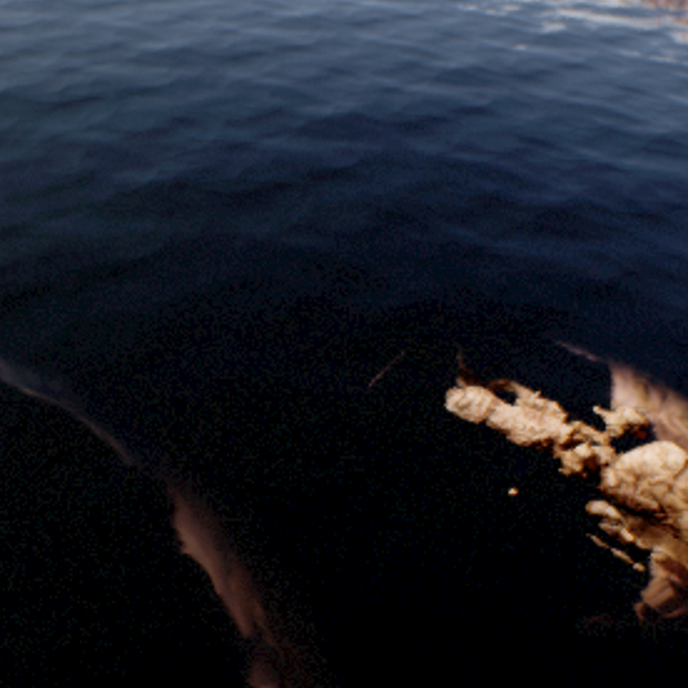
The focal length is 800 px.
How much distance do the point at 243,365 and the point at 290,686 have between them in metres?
17.1

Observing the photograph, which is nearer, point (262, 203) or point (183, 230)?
point (183, 230)

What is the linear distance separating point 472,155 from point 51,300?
3632 cm

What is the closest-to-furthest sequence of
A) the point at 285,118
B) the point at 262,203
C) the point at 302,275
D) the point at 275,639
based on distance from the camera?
the point at 275,639, the point at 302,275, the point at 262,203, the point at 285,118

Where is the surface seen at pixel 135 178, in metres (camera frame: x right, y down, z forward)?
(-14.31, -11.18, 53.34)

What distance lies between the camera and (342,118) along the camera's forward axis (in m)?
66.9

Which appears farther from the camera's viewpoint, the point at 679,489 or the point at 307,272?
the point at 307,272

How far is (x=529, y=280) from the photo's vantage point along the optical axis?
49.8 metres

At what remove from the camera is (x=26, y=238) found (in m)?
45.3

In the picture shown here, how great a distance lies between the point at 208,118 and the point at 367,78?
61.9ft

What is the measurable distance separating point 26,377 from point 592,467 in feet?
84.2

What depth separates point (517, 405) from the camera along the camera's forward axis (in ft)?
130

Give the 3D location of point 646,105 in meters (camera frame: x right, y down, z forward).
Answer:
(27.01, -21.55, 79.06)

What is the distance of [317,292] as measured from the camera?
45.2 m

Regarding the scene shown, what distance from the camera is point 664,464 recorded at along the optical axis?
3442 cm

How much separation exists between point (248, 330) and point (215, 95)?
3356 centimetres

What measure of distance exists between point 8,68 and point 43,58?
399cm

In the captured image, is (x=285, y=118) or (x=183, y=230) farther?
(x=285, y=118)

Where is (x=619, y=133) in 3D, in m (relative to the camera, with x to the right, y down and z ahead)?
(22.56, -17.52, 72.25)

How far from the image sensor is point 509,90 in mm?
77871

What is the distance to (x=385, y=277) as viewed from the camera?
1873 inches

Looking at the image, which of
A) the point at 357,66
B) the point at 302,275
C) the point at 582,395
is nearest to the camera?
the point at 582,395

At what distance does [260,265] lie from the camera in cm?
4669
